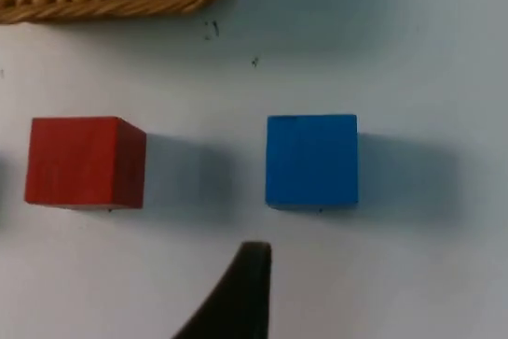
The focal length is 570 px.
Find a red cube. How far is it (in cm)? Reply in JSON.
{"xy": [85, 162], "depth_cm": 31.4}
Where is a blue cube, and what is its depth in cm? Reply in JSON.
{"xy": [310, 160], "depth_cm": 30.3}
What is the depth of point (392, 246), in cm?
34.1
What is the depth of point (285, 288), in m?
0.341
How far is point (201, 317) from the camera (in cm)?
8.6
